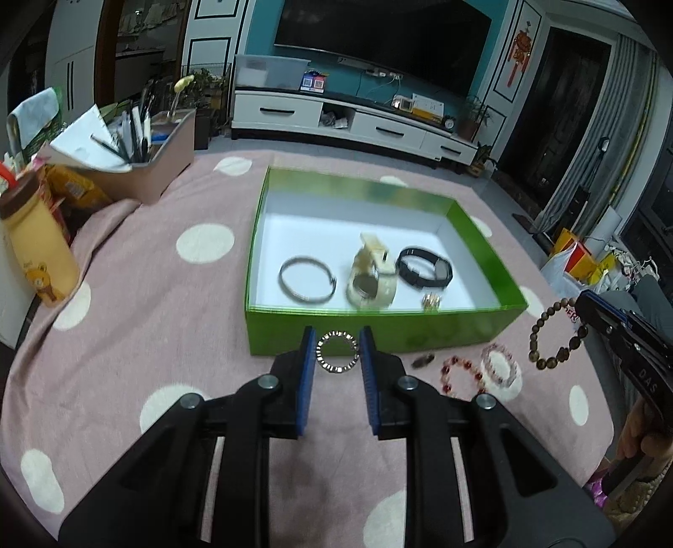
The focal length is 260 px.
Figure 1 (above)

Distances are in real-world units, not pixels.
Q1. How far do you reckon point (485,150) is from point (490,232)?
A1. The distance separating point (485,150) and point (490,232) is roughly 234.9 cm.

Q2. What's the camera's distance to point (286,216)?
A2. The z-distance from the camera to point (286,216) is 34.0 cm.

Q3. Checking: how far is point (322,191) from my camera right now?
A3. The depth of point (322,191) is 32.3 cm.

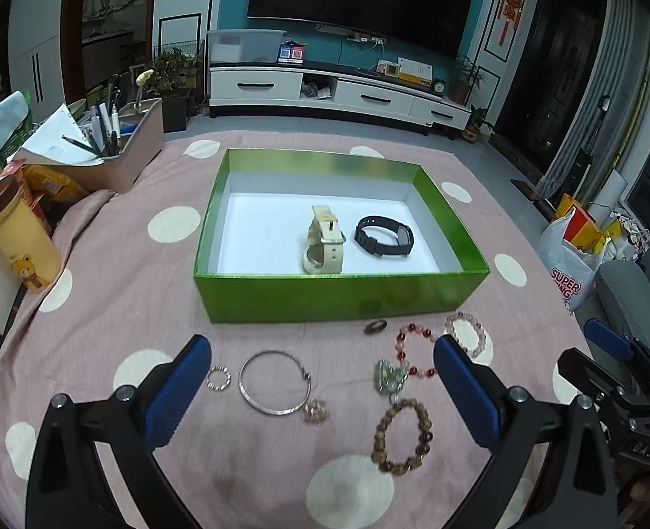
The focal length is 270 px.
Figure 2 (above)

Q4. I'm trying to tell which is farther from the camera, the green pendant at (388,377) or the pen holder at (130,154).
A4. Between the green pendant at (388,377) and the pen holder at (130,154), the object deeper in the scene is the pen holder.

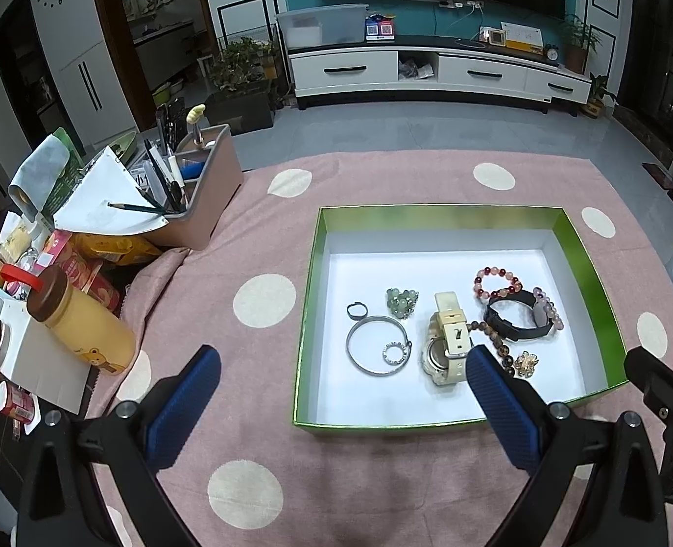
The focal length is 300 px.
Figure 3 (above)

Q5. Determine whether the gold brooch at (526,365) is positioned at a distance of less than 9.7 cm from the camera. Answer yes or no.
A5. No.

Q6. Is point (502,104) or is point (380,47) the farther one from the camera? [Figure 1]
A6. Of the pair point (502,104) and point (380,47), the one farther out is point (502,104).

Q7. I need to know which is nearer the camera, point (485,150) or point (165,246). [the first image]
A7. Out of point (485,150) and point (165,246), closest to the camera is point (165,246).

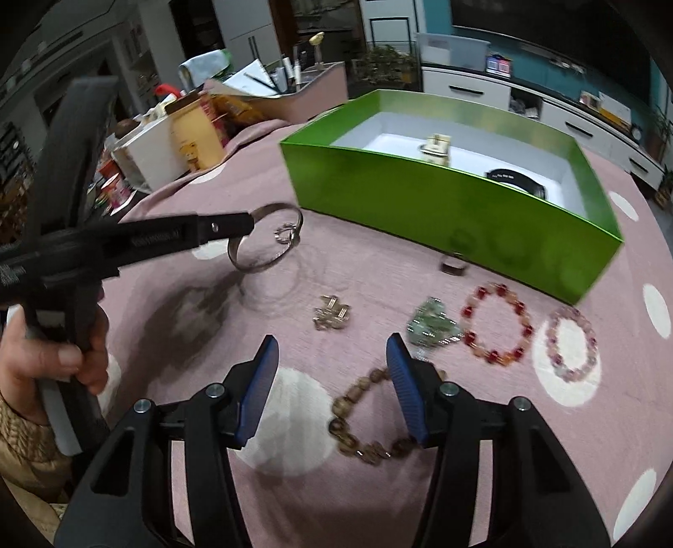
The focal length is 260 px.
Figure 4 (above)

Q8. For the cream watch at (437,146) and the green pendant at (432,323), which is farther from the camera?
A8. Between the cream watch at (437,146) and the green pendant at (432,323), the greater distance from the camera belongs to the cream watch.

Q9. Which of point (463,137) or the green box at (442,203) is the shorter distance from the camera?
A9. Of the green box at (442,203) and point (463,137), the one nearer the lens is the green box at (442,203).

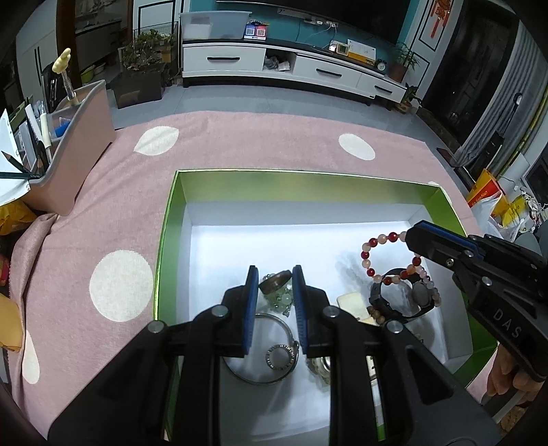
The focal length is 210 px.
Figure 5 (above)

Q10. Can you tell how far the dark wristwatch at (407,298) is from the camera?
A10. Seen from the camera, the dark wristwatch at (407,298) lies at a depth of 18.2 cm.

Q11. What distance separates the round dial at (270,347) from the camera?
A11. The estimated depth of the round dial at (270,347) from the camera is 14.2 cm.

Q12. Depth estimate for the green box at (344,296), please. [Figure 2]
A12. The green box at (344,296) has a depth from the camera of 23.0 cm.

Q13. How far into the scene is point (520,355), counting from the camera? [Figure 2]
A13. Point (520,355) has a depth from the camera of 26.5 cm.

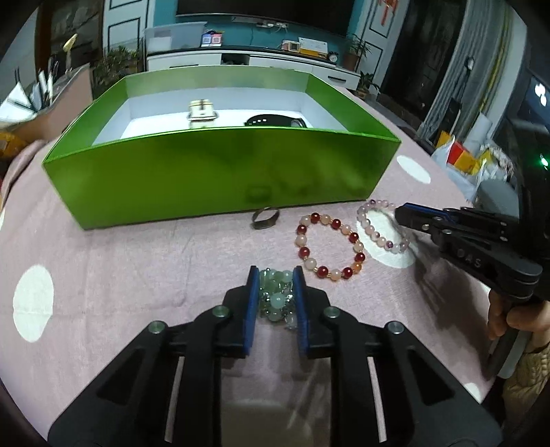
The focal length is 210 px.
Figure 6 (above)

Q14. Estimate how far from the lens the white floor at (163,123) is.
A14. By my estimate, the white floor at (163,123) is 23.4 cm from the camera.

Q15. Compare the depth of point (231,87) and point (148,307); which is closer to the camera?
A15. Of point (231,87) and point (148,307), the lower depth value goes to point (148,307).

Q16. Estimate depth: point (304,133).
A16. From the viewpoint of this photo, point (304,133) is 12.1 cm away.

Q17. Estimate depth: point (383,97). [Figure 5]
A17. Relative to the camera, point (383,97) sits at a depth of 159.9 cm.

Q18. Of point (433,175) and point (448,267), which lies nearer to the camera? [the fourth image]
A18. Weighing point (433,175) against point (448,267) for camera distance, the nearer is point (433,175).

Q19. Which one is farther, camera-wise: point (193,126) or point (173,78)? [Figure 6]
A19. Of point (193,126) and point (173,78), the one with the larger depth is point (173,78).

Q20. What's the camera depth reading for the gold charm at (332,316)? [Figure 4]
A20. Along the camera's viewing axis, the gold charm at (332,316) is 17.2 cm out.

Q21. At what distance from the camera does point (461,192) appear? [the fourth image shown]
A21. In camera coordinates, point (461,192) has a depth of 14.3 cm.

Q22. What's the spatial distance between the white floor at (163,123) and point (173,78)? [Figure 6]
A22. Measured point to point, the white floor at (163,123) and point (173,78) are 6.7 cm apart.

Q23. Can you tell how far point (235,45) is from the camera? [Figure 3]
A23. Point (235,45) has a depth from the camera of 132.6 cm.

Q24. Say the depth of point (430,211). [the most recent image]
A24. The photo places point (430,211) at a depth of 14.9 cm.

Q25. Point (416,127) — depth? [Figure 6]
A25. The distance between the lens and point (416,127) is 190.4 cm.

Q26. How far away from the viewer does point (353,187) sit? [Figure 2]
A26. Seen from the camera, point (353,187) lies at a depth of 38.6 cm.

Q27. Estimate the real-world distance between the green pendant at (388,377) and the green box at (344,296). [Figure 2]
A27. Measured in 3D, the distance from the green pendant at (388,377) to the green box at (344,296) is 8.5 cm.

